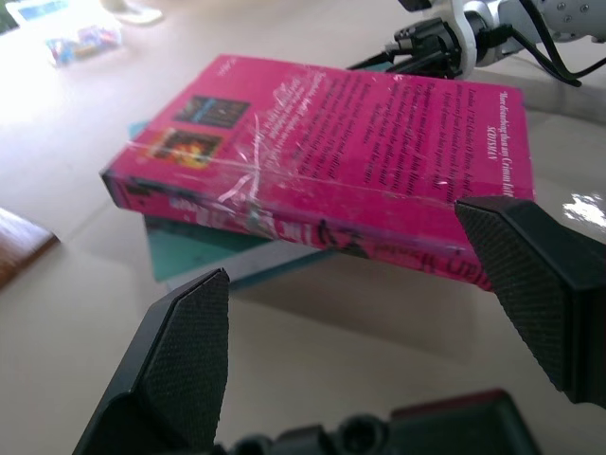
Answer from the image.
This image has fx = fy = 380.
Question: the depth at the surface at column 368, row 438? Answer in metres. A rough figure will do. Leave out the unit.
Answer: 0.05

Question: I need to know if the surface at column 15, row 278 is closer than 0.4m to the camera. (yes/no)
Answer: Yes

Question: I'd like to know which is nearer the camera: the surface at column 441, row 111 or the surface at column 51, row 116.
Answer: surface at column 441, row 111

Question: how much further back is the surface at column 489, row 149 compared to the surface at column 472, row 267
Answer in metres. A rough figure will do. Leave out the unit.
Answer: 0.04

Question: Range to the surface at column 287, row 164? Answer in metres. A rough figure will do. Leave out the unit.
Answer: 0.22

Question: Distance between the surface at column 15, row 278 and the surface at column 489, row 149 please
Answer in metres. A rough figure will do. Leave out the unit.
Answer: 0.32

